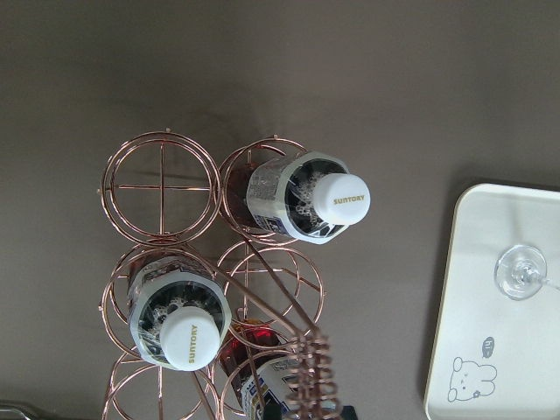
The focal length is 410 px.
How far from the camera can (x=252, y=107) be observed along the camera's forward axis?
17.10 inches

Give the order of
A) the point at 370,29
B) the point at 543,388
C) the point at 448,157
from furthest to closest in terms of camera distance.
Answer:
the point at 543,388 → the point at 448,157 → the point at 370,29

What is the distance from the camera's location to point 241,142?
437 millimetres

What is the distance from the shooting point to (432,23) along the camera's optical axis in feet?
1.478

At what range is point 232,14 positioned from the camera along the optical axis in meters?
0.420

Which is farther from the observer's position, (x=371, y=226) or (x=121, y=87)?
(x=371, y=226)

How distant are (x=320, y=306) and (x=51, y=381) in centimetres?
30.6

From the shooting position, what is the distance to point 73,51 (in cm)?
40.3

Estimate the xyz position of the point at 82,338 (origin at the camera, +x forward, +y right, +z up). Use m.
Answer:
(0.439, -0.213, -0.136)

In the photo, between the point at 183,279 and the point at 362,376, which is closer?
the point at 183,279

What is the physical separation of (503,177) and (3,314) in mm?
578

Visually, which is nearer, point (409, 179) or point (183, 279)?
point (183, 279)

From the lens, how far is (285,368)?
33.7 centimetres

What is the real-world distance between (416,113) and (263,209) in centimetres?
23.2

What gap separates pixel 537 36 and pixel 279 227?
395 mm

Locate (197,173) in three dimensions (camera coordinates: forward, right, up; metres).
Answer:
(0.435, -0.089, 0.041)

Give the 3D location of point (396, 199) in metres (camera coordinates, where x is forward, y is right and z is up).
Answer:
(0.469, 0.134, 0.014)

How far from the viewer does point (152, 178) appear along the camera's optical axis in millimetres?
429

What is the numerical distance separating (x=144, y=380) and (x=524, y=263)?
470mm

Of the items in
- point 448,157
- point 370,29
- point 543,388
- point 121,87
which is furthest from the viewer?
point 543,388

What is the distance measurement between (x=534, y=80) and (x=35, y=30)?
54.4 cm

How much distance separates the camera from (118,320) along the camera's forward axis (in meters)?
0.442

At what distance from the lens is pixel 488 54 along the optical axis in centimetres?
46.4
